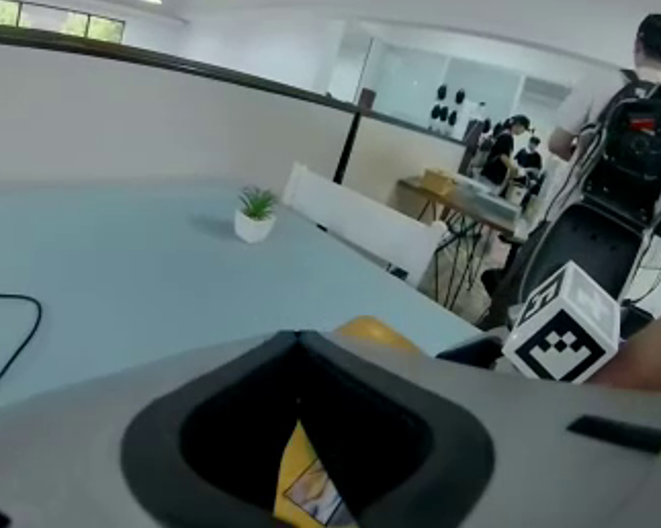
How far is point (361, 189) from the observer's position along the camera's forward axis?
4.255 feet

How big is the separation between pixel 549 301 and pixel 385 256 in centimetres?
43.3

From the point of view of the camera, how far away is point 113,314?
0.283 m

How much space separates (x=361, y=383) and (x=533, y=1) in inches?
146.99

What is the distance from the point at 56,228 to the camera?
33.4cm

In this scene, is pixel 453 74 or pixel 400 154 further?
pixel 453 74

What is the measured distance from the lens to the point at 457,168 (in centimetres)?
248.3

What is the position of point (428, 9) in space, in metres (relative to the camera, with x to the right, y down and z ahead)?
(1.205, -2.721, 2.607)

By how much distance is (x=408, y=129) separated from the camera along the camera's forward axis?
140.3 centimetres

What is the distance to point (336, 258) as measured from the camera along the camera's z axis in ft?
1.863

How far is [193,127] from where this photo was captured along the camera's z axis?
0.585 metres

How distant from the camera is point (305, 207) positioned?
0.704 m

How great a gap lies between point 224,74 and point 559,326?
72.0 centimetres

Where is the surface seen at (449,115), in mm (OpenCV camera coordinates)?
(2009, -2313, 4510)

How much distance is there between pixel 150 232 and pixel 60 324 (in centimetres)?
21.6

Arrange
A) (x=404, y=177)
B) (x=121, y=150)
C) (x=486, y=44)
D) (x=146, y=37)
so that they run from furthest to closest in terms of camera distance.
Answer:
(x=146, y=37) → (x=486, y=44) → (x=404, y=177) → (x=121, y=150)

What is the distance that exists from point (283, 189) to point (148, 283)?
2.126ft

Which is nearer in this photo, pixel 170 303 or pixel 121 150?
pixel 170 303

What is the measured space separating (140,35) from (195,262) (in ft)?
21.813

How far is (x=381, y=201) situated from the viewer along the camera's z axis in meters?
1.522

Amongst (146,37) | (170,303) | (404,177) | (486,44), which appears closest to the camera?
(170,303)

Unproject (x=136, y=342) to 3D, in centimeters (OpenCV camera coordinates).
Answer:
(-18.3, 8.5, 27.1)

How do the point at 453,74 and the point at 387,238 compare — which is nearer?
the point at 387,238
